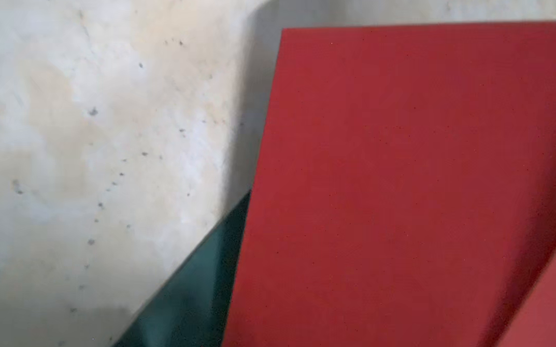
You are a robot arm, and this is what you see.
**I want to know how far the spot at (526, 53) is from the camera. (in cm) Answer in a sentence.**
In camera coordinates, the spot at (526, 53) has a depth of 9.2 cm.

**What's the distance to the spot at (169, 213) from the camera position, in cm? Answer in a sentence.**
By my estimate, the spot at (169, 213) is 10.9 cm from the camera.

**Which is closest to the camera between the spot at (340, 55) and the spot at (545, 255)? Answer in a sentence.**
Comparing the spot at (340, 55) and the spot at (545, 255), the smaller distance from the camera belongs to the spot at (545, 255).

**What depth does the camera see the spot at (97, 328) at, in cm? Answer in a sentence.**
The spot at (97, 328) is at a depth of 9.2 cm.

